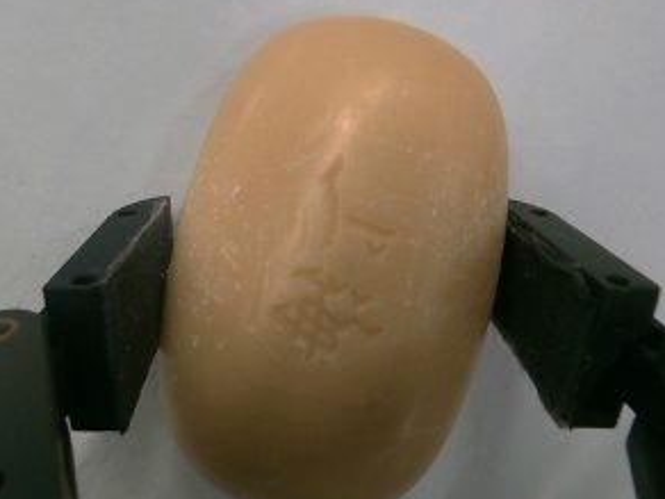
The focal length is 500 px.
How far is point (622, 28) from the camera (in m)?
0.112
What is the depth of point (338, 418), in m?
0.077
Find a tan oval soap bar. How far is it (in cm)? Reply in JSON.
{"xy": [340, 233], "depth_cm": 7.6}
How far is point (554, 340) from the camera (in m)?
0.079
